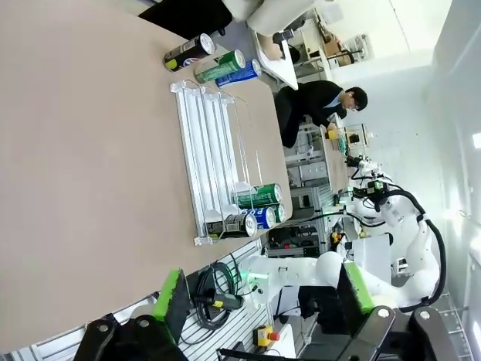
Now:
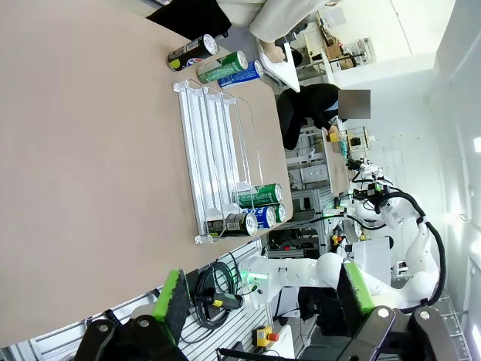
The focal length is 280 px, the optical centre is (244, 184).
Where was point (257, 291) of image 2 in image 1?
[257, 290]
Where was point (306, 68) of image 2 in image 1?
[303, 65]
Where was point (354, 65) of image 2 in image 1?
[352, 61]
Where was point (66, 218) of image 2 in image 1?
[64, 223]
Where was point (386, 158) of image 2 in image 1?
[385, 155]
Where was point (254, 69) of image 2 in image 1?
[252, 68]
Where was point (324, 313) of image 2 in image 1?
[325, 311]
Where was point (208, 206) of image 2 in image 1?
[208, 207]
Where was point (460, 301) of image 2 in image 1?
[460, 298]
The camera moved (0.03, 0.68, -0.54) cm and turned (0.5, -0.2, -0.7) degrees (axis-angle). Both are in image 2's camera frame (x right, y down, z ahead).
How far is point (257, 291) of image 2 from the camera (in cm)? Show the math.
Same point in image 1: (257, 290)
Lens distortion: too large to triangulate
Depth by eye ≈ 108.6 cm
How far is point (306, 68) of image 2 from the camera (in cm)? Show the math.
Same point in image 1: (303, 65)
Lens distortion: too large to triangulate
Depth by eye ≈ 391.6 cm
